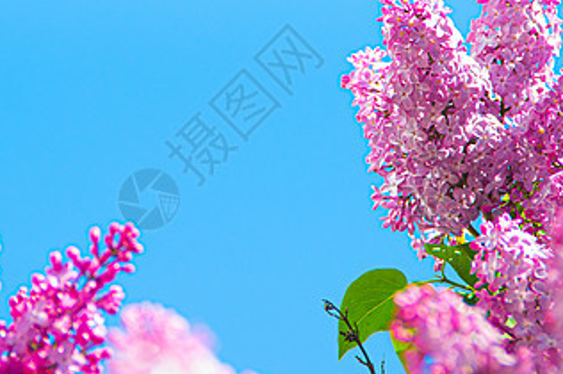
Input: How far does the camera sit from the heart-shaped green leaf near (369, 305)? In m, please.
Output: 0.664
